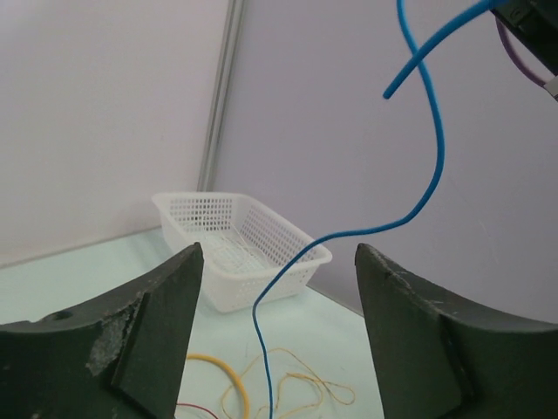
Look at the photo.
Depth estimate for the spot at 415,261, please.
Maybe 0.696 m.
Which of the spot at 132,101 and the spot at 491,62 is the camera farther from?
Probably the spot at 132,101.
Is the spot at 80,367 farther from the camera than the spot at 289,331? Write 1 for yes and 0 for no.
0
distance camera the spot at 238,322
It's roughly 0.580 m from the lens.
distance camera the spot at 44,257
I'd say 0.624 m.
